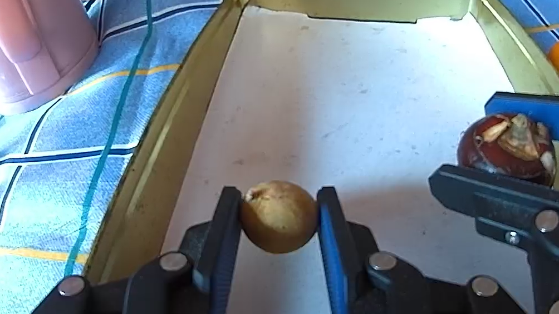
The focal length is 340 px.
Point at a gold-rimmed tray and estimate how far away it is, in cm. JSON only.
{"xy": [199, 60], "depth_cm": 18.4}
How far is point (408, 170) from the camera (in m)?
0.158
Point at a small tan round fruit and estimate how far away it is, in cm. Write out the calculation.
Pixel: (280, 217)
Endpoints: (279, 180), (279, 254)
Size in pixels = 254 - 180 = 74 px
True size: about 2.4 cm
Depth = focal length * true size / size in pixels = 340 * 2.4 / 74 = 11.0 cm
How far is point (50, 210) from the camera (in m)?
0.162
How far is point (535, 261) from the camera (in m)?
0.061
